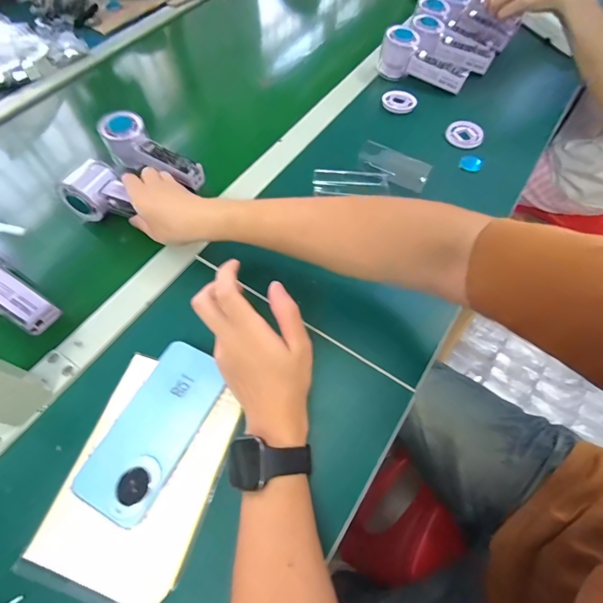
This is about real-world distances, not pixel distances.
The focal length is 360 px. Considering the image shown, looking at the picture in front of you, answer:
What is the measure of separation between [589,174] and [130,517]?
96.0 cm

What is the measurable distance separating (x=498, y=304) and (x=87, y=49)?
81.7cm

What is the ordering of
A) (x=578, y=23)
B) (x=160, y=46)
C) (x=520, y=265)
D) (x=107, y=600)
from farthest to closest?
(x=160, y=46), (x=578, y=23), (x=107, y=600), (x=520, y=265)

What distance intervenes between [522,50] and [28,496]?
0.993 meters

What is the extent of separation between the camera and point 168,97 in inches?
86.15

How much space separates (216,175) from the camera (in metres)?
2.586

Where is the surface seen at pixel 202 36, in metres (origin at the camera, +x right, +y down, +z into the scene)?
(-0.563, -1.514, 2.026)

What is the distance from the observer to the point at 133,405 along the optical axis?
0.343 m

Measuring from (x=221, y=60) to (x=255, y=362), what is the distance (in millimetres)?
2437

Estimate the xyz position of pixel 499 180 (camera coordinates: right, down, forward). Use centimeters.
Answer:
(39.1, -23.9, 70.3)

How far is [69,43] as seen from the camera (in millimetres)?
646

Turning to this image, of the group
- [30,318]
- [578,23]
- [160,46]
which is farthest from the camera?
[160,46]

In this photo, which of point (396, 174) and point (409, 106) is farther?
point (409, 106)

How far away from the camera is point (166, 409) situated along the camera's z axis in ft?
1.127

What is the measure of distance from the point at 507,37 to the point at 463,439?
2.248 feet

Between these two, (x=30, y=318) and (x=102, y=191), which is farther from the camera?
(x=102, y=191)

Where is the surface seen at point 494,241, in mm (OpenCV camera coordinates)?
(145, -45, 266)

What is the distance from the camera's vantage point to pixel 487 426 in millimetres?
495

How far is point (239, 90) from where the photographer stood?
7.486 feet

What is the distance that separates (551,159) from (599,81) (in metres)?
0.250

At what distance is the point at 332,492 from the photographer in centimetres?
32.8

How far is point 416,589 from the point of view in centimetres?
46.1

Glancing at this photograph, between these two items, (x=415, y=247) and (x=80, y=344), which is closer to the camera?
(x=415, y=247)
